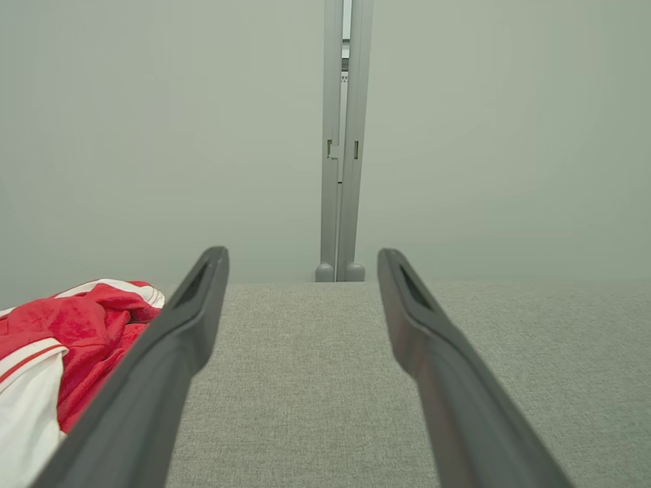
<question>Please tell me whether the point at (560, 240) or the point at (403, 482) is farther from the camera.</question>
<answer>the point at (560, 240)</answer>
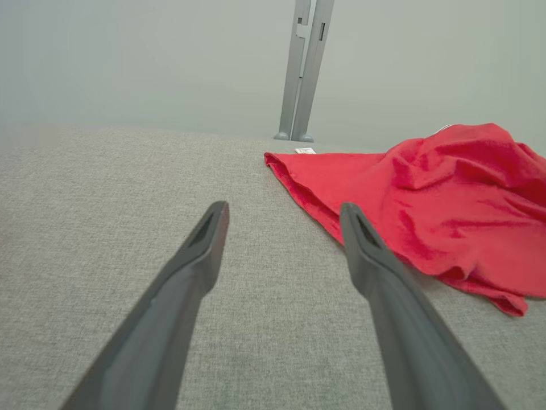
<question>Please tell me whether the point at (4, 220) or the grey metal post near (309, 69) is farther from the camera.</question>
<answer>the grey metal post near (309, 69)</answer>
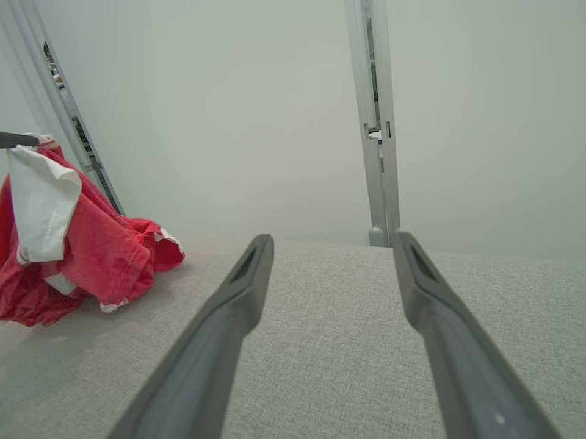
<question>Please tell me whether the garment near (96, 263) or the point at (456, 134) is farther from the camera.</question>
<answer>the point at (456, 134)</answer>
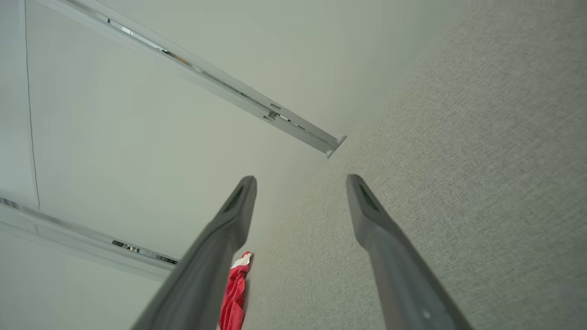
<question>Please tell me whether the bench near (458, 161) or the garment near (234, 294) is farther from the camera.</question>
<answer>the garment</answer>
